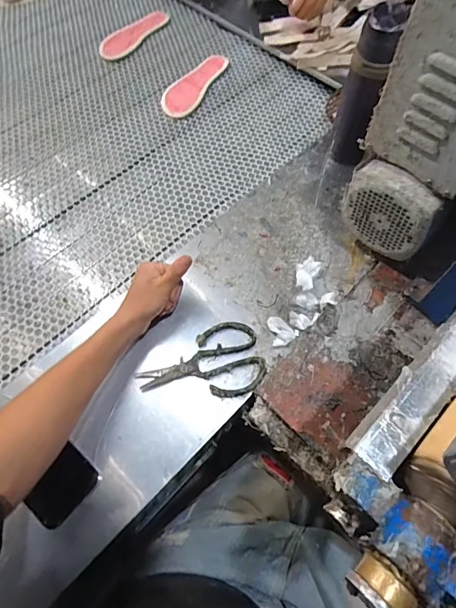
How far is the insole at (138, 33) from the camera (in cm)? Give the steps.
Edges: (99, 55), (169, 17)
Real span across the view: about 19.6 cm
Apparent span = sqrt((169 - 99)^2 + (55 - 17)^2) = 80 px
Focal length: about 400 px
Distance = focal length * real span / apparent span = 400 * 19.6 / 80 = 98.0 cm
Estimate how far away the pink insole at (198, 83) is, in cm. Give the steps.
Edges: (223, 56), (165, 114)
Real span across the view: about 18.7 cm
Apparent span = sqrt((223 - 165)^2 + (114 - 56)^2) = 82 px
Distance = focal length * real span / apparent span = 400 * 18.7 / 82 = 91.2 cm
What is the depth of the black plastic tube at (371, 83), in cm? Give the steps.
Edges: (392, 3), (338, 164)
Real span across the view: about 27.5 cm
Apparent span = sqrt((392 - 338)^2 + (164 - 3)^2) = 170 px
Distance = focal length * real span / apparent span = 400 * 27.5 / 170 = 64.7 cm
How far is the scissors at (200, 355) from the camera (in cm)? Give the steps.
Edges: (140, 388), (256, 336)
Real span across the view: about 18.0 cm
Apparent span = sqrt((256 - 140)^2 + (388 - 336)^2) = 127 px
Distance = focal length * real span / apparent span = 400 * 18.0 / 127 = 56.7 cm
